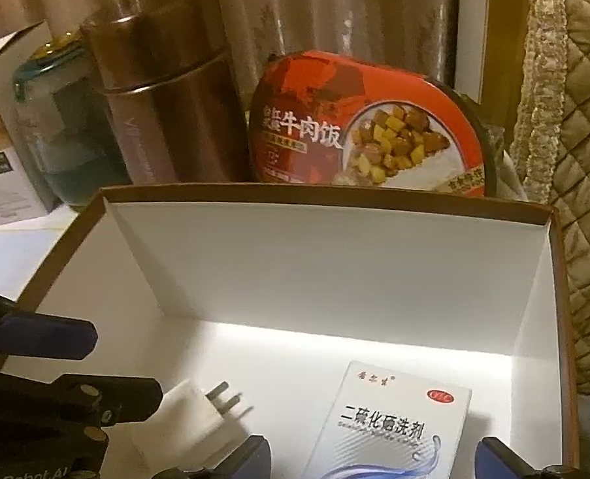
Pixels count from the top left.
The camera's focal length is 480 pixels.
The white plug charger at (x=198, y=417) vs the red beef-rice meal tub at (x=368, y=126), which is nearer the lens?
the white plug charger
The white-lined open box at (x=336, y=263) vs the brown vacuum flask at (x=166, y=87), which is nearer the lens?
the white-lined open box
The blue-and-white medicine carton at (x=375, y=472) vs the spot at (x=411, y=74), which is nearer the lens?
the blue-and-white medicine carton at (x=375, y=472)
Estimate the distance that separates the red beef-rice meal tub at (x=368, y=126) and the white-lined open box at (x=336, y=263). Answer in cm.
11.3 cm
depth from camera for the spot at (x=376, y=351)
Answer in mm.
294 mm
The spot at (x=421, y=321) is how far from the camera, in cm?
27.4 cm
